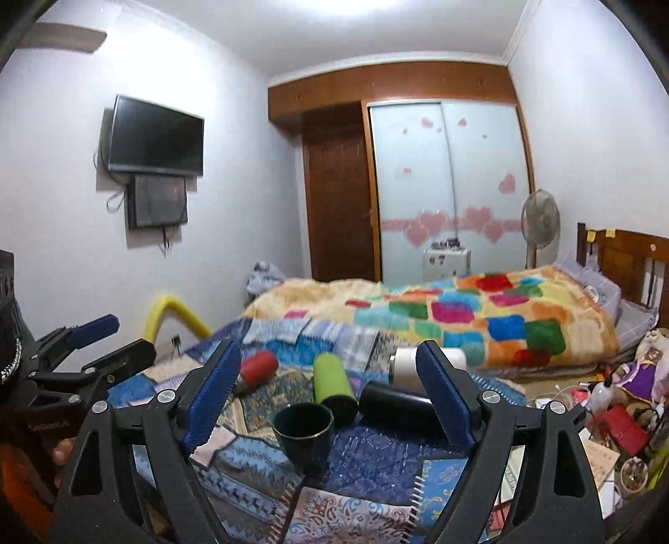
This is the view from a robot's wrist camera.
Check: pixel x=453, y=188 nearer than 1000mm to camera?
Nope

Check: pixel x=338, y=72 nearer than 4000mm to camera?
Yep

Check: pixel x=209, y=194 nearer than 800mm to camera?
Nope

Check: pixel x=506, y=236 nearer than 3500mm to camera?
Yep

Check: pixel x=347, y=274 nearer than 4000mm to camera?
Yep

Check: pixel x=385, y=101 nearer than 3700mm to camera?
Yep

